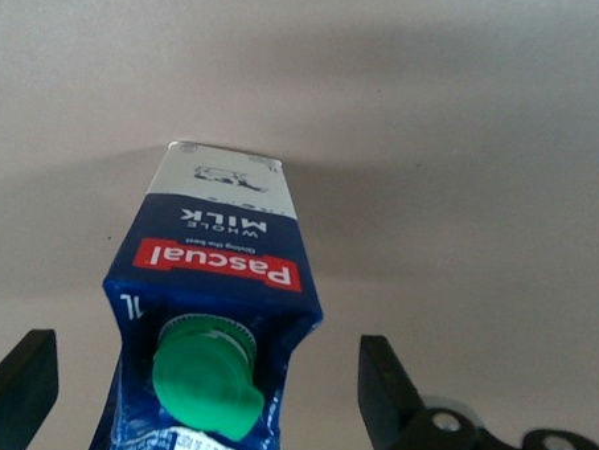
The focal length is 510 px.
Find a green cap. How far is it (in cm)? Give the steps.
Position in the image: (205, 354)
Endpoints: (194, 427), (226, 319)
Size in the image = √((226 − 194)² + (427 − 319)²) = 113 px
Real size ≈ 3.3 cm
Depth = focal length × real size / size in the image = 510 × 3.3 / 113 = 14.9 cm
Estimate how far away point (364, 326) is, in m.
0.383
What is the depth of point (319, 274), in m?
0.370
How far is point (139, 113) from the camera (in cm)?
33.4
